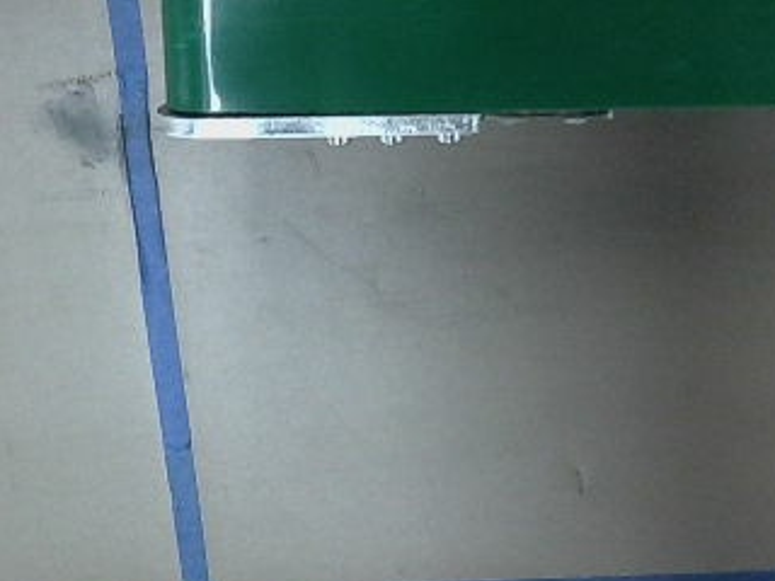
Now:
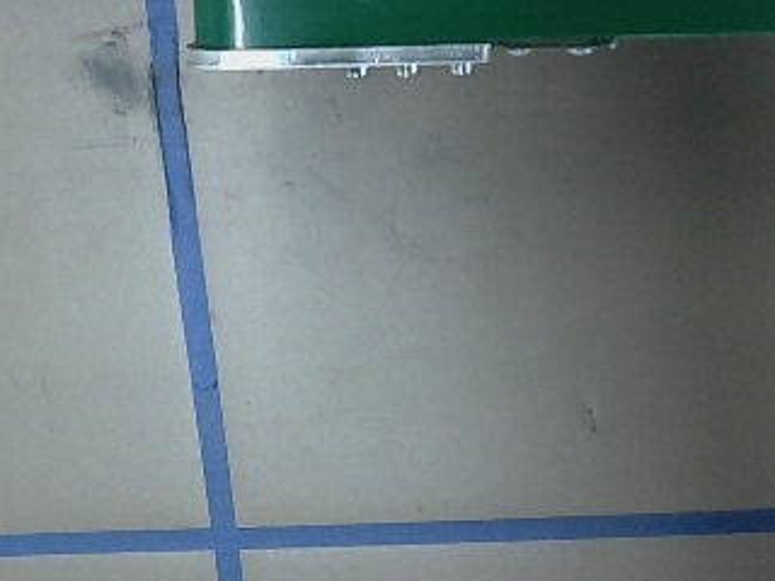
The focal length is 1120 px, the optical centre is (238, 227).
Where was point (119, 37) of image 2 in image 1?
[86, 86]
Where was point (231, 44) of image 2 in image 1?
[203, 110]
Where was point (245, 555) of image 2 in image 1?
out of view
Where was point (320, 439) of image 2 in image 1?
[298, 500]
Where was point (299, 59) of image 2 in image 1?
[275, 128]
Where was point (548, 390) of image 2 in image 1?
[534, 451]
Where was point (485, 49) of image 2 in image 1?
[474, 120]
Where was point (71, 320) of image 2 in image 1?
[36, 378]
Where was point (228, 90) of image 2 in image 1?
[201, 142]
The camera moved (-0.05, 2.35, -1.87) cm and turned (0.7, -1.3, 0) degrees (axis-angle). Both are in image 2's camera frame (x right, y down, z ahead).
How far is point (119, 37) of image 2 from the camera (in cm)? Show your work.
In image 1: (86, 86)
Lens distortion: small
Without the rotation = (86, 86) rotated by (-0.7, 1.3, 0) degrees = (112, 100)
Parallax in y = 100 - 37 = 63 px
Pixels from centre = 100 - 227 = -127 px
Depth = (focal length × move down - pixels from centre × move ahead) / parallax = (1120 × 2.35 - (-127) × (-1.87)) / 63 = (2632 - 237.49) / 63 = 2394.51 / 63 = 38.0 cm
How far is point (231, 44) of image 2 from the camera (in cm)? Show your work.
In image 1: (203, 110)
Lens distortion: small
Without the rotation = (203, 110) rotated by (-0.7, 1.3, 0) degrees = (228, 124)
Parallax in y = 124 - 44 = 80 px
Pixels from centre = 124 - 227 = -103 px
Depth = (focal length × move down - pixels from centre × move ahead) / parallax = (1120 × 2.35 - (-103) × (-1.87)) / 80 = (2632 - 192.61) / 80 = 2439.39 / 80 = 30.5 cm
